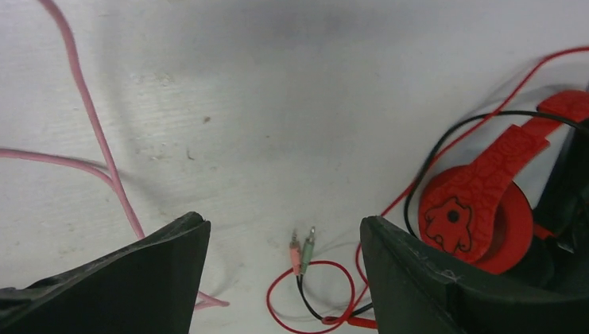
Input: Can you see whether pixel <106, 228> or pixel <328, 308> is farther from the camera?
Output: pixel <328, 308>
Input: Can you see whether pixel <333, 173> or pixel <129, 292> is farther from the camera?
Output: pixel <333, 173>
Input: Can you see whether pixel <459, 297> or pixel <417, 56> is farther from the camera?
Output: pixel <417, 56>
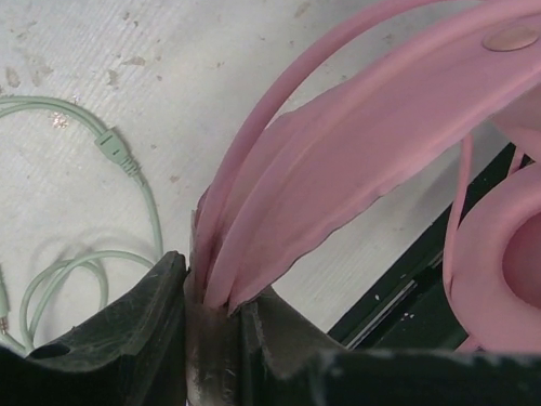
Input: Can you see whether pixel <343, 15> or pixel <175, 365> is farther from the camera?
Output: pixel <343, 15>
Input: Can you see whether pixel <482, 146> or pixel <180, 79> is farther from the camera?
Output: pixel <482, 146>
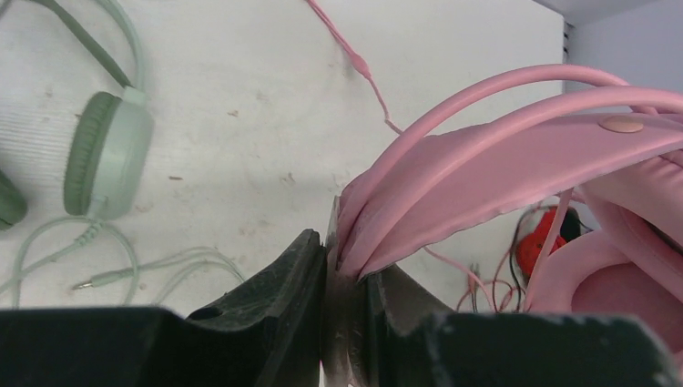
Input: Can you see whether pixel <390, 76> or pixel <258, 371> is farther from the camera?
Output: pixel <390, 76>
Input: Can you see whether pixel <100, 216> or pixel <310, 249> is farther from the camera?
Output: pixel <100, 216>
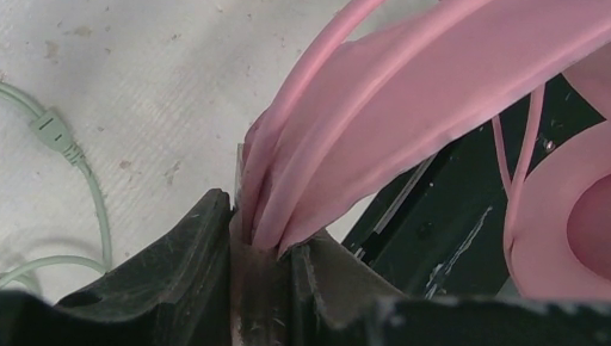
Input: Can you see whether pixel <331, 133> or pixel <193, 201> is farther from the camera?
Output: pixel <193, 201>
Input: Can you see whether pixel <50, 76> or pixel <253, 294> is farther from the camera?
Output: pixel <50, 76>
